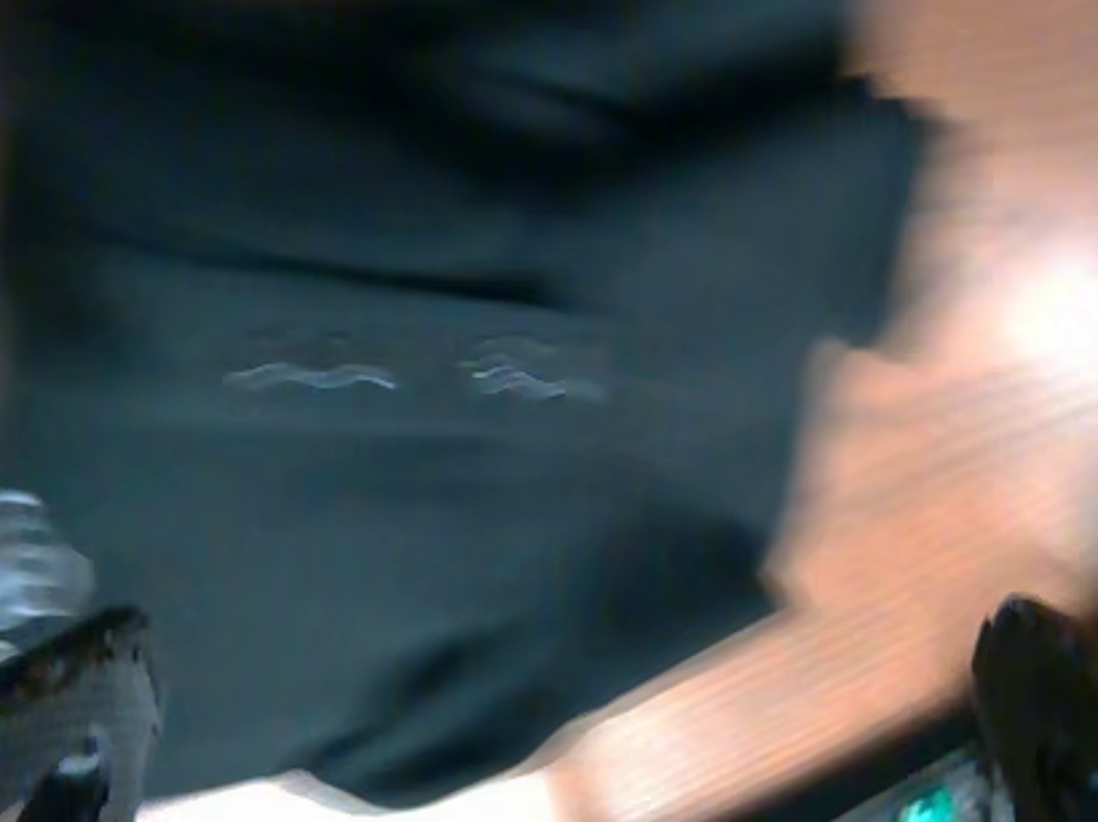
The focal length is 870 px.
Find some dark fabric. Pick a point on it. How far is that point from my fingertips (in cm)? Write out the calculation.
Where the fingertips would meet: pixel (563, 650), depth ≈ 9.5 cm
Dark fabric: pixel (448, 236), depth ≈ 20.2 cm
Ahead = object depth - fingertip depth = 20.2 - 9.5 = 10.7 cm
Right of the fingertips ≈ -2.8 cm
Down from the fingertips ≈ -5.8 cm
Straight-line distance = sqrt(ahead^2 + right^2 + down^2) = sqrt(10.7^2 + (-2.8)^2 + (-5.8)^2) = 12.5 cm
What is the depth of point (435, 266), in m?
0.20
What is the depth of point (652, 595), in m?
0.27
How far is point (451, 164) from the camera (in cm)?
19.9
